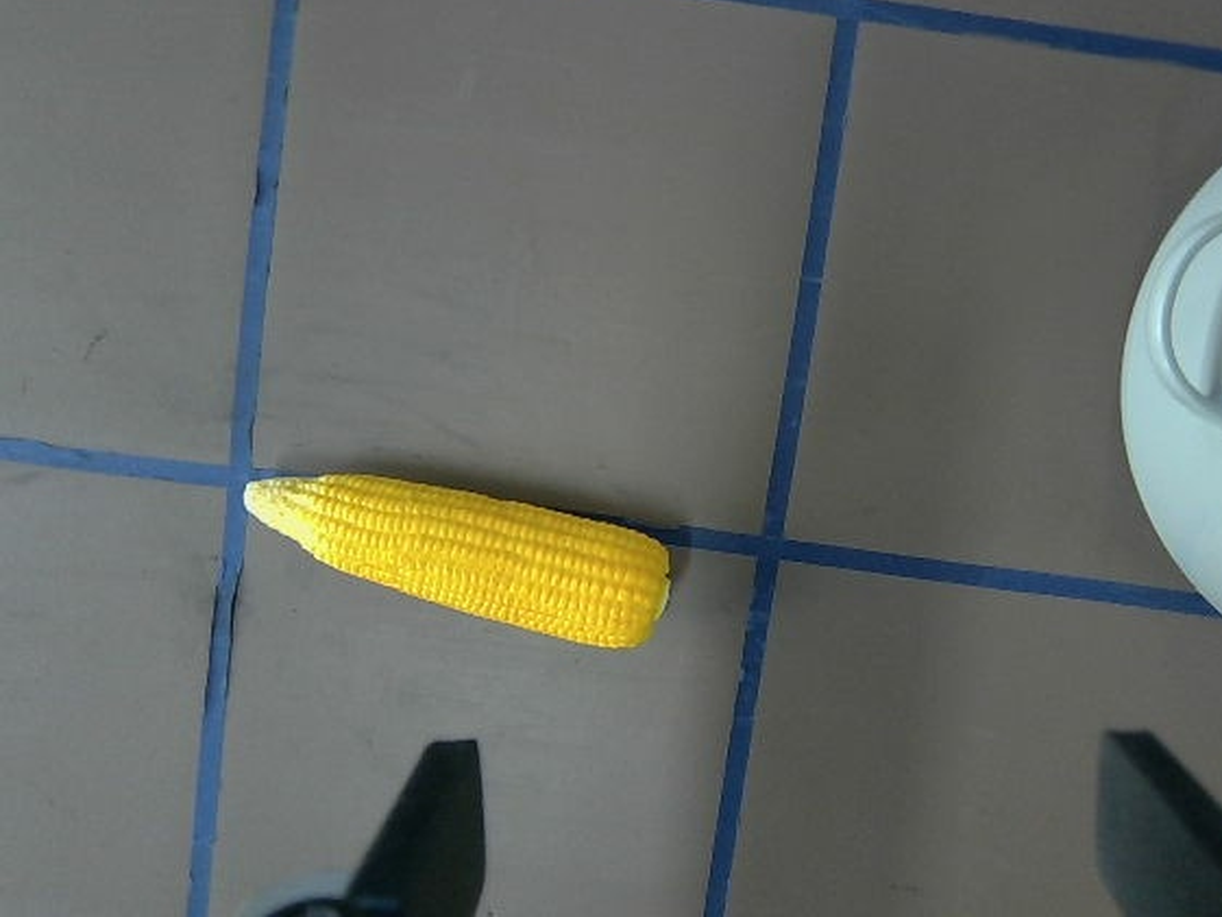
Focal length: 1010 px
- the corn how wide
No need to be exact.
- 5 cm
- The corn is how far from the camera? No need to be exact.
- 41 cm
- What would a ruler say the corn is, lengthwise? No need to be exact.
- 18 cm
